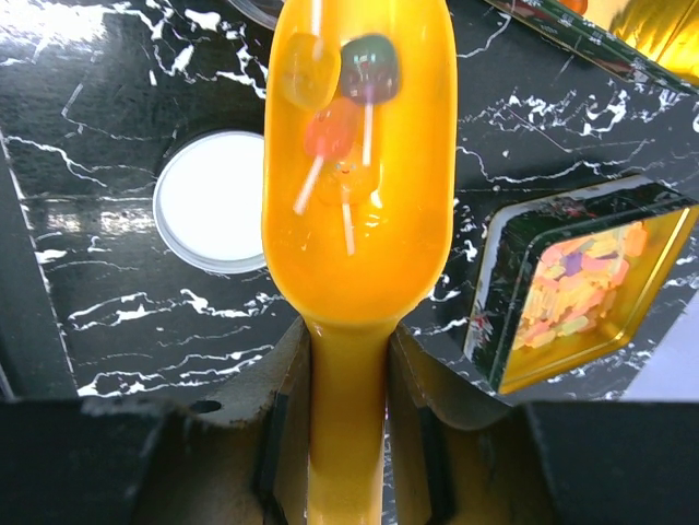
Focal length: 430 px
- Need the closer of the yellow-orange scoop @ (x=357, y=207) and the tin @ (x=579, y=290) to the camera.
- The yellow-orange scoop is closer.
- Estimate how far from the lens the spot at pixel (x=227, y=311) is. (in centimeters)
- Roughly 28.7 cm.
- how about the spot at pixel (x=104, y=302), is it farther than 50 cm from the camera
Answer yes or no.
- no
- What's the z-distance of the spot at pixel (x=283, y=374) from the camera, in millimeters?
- Looks like 92 mm.
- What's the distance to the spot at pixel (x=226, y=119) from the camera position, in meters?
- Its depth is about 0.219 m.
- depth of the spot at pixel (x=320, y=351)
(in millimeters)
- The camera is 125 mm from the spot at pixel (x=320, y=351).
